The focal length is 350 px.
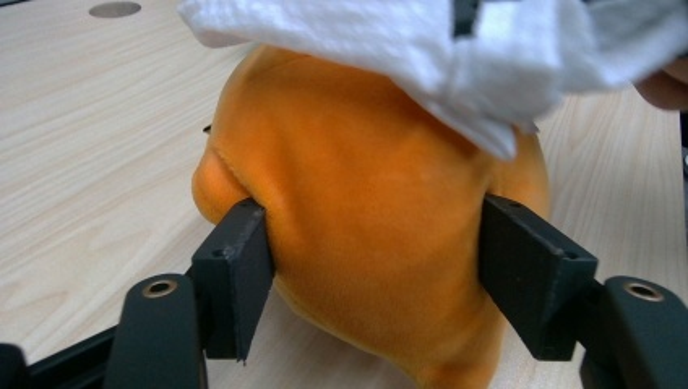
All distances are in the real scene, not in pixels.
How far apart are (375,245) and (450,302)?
0.025 m

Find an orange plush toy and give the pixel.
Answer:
[365, 226]

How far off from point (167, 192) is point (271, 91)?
13.8 cm

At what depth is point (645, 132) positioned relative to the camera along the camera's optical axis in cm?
26.4

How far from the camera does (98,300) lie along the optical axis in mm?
151

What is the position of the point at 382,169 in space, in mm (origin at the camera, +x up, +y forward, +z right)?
(5, 76, 8)

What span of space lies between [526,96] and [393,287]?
4.8 centimetres

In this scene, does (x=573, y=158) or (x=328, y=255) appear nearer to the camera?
(x=328, y=255)

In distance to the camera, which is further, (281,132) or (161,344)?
(281,132)

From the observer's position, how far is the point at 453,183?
0.254 feet

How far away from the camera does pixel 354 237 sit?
0.256 ft

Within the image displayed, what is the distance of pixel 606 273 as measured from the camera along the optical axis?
0.571 feet

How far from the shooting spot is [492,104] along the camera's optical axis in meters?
0.068

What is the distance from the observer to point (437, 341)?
8.6 centimetres

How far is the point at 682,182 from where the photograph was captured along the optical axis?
0.226 meters

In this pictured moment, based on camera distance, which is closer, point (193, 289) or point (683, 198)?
point (193, 289)

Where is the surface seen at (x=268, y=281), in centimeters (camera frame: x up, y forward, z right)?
(-2.1, 8.7, -1.9)

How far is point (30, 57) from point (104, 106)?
0.113 m
